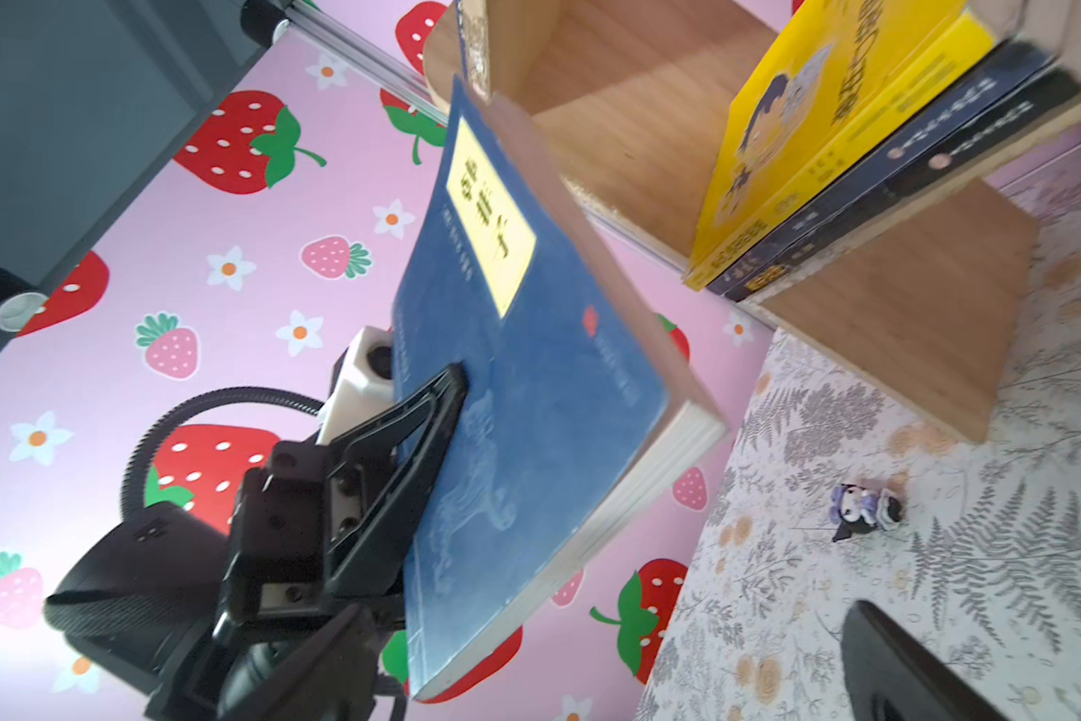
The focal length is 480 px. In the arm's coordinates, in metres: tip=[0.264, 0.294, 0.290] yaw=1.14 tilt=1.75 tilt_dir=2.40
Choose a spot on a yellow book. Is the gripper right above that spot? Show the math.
Yellow book: pixel (903, 15)
Where the gripper would land: below the image
Gap right in the image ≈ 0.185 m
Gap up in the image ≈ 0.087 m
Image right, in the arm's axes = (cos(yaw), sin(yaw)) = (cos(1.14), sin(1.14)) = (0.418, 0.909)
Image up, in the arm's axes = (-sin(yaw), cos(yaw)) = (-0.909, 0.418)
Move = gap right × image right + gap up × image up = 0.185 × (0.418, 0.909) + 0.087 × (-0.909, 0.418) = (-0.002, 0.205) m
New position = tip + move = (0.264, 0.294) + (-0.002, 0.205) = (0.262, 0.499) m
Length of the move = √((-0.002)² + 0.205²) = 0.205 m
Lined up (within 0.02 m)? 0.205 ≥ 0.02, so no
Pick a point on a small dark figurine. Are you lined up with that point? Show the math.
Small dark figurine: pixel (866, 510)
Where the gripper would land: below the image
Gap right in the image ≈ 0.027 m
Gap up in the image ≈ 0.289 m
Image right, in the arm's axes = (cos(yaw), sin(yaw)) = (cos(1.14), sin(1.14)) = (0.418, 0.909)
Image up, in the arm's axes = (-sin(yaw), cos(yaw)) = (-0.909, 0.418)
Move = gap right × image right + gap up × image up = 0.027 × (0.418, 0.909) + 0.289 × (-0.909, 0.418) = (-0.251, 0.145) m
New position = tip + move = (0.264, 0.294) + (-0.251, 0.145) = (0.013, 0.439) m
Length of the move = √((-0.251)² + 0.145²) = 0.290 m
Lined up (within 0.02 m)? 0.290 ≥ 0.02, so no
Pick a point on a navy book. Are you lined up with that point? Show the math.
Navy book: pixel (587, 419)
Where the gripper would land: below the image
Gap right in the image ≈ 0.027 m
Gap up in the image ≈ 0.026 m
Image right, in the arm's axes = (cos(yaw), sin(yaw)) = (cos(1.14), sin(1.14)) = (0.418, 0.909)
Image up, in the arm's axes = (-sin(yaw), cos(yaw)) = (-0.909, 0.418)
Move = gap right × image right + gap up × image up = 0.027 × (0.418, 0.909) + 0.026 × (-0.909, 0.418) = (-0.012, 0.035) m
New position = tip + move = (0.264, 0.294) + (-0.012, 0.035) = (0.252, 0.329) m
Length of the move = √((-0.012)² + 0.035²) = 0.037 m
Lined up (within 0.02 m)? 0.037 ≥ 0.02, so no
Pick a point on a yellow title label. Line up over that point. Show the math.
Yellow title label: pixel (498, 231)
Where the gripper would land: below the image
Gap right in the image ≈ 0.053 m
Gap up in the image ≈ 0.089 m
Image right, in the arm's axes = (cos(yaw), sin(yaw)) = (cos(1.14), sin(1.14)) = (0.418, 0.909)
Image up, in the arm's axes = (-sin(yaw), cos(yaw)) = (-0.909, 0.418)
Move = gap right × image right + gap up × image up = 0.053 × (0.418, 0.909) + 0.089 × (-0.909, 0.418) = (-0.059, 0.085) m
New position = tip + move = (0.264, 0.294) + (-0.059, 0.085) = (0.205, 0.379) m
Length of the move = √((-0.059)² + 0.085²) = 0.103 m
Lined up before moving (within 0.02 m)? 0.103 ≥ 0.02, so no
